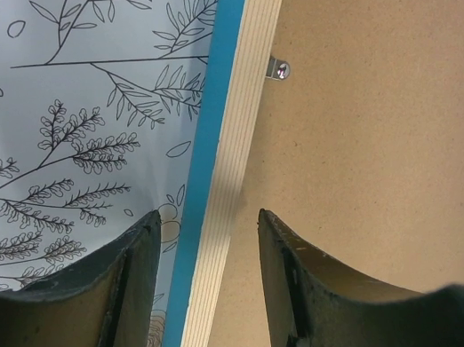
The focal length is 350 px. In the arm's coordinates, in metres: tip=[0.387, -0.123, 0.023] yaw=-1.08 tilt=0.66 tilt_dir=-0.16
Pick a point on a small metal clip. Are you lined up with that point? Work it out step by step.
Small metal clip: pixel (277, 68)
Spot straight below the gripper: (208, 221)
Error right in the image ≈ 0.030 m
Error up in the image ≈ 0.062 m
Image right, in the arm's axes = (cos(yaw), sin(yaw)) = (cos(-1.08), sin(-1.08)) = (0.471, -0.882)
Image up, in the arm's axes = (-sin(yaw), cos(yaw)) = (0.882, 0.471)
Move = error right × image right + error up × image up = 0.030 × (0.471, -0.882) + 0.062 × (0.882, 0.471) = (0.069, 0.003) m
Goal = tip + move = (0.387, -0.123) + (0.069, 0.003) = (0.456, -0.120) m
Length of the move = √(0.069² + 0.003²) = 0.069 m
Lined up (within 0.02 m)? 0.069 ≥ 0.02, so no
